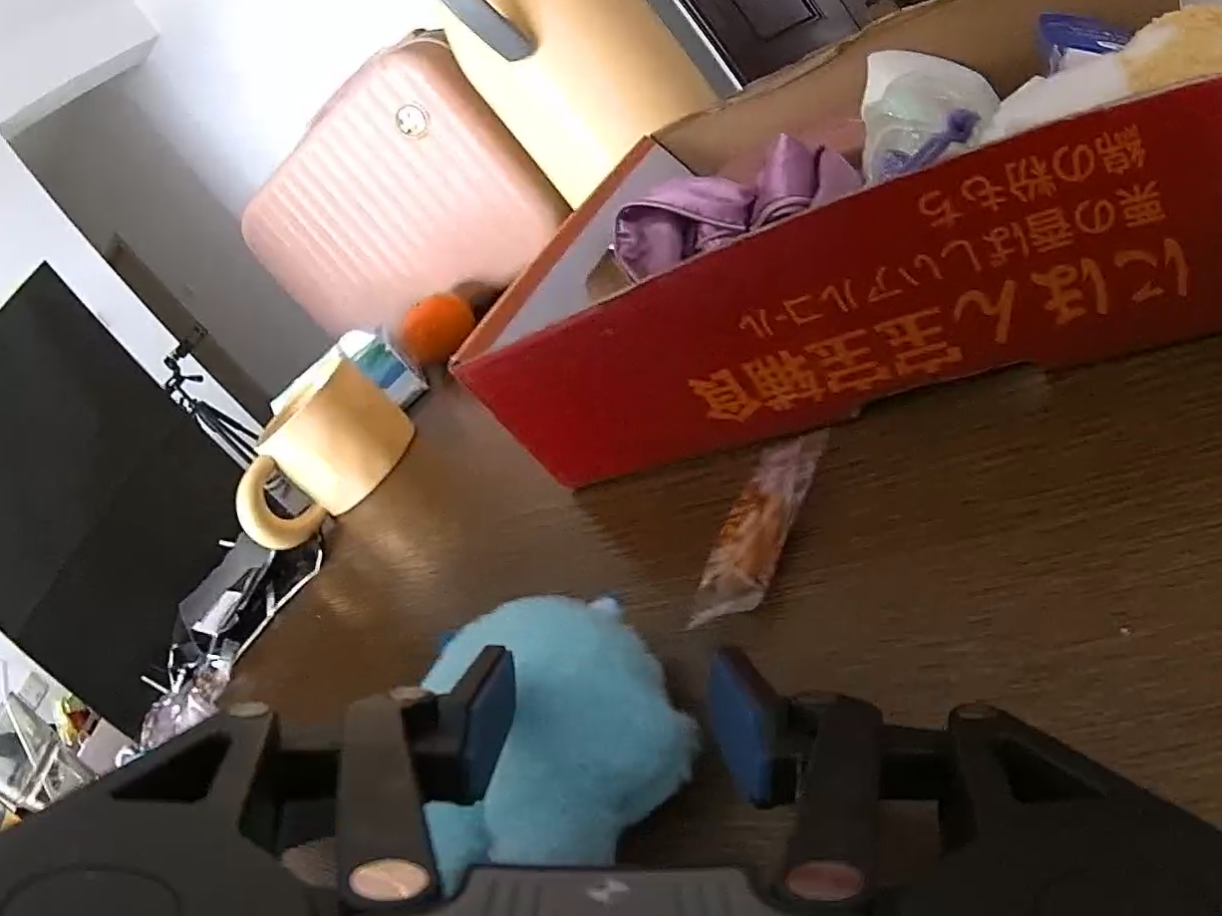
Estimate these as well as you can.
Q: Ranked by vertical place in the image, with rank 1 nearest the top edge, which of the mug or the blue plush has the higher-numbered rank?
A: The blue plush.
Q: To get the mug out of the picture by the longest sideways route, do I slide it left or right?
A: Right.
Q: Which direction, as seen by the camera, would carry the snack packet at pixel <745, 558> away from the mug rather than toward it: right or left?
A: Right.
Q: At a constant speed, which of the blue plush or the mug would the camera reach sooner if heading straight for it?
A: The blue plush.
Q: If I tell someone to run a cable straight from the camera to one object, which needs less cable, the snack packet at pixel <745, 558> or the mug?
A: The snack packet.
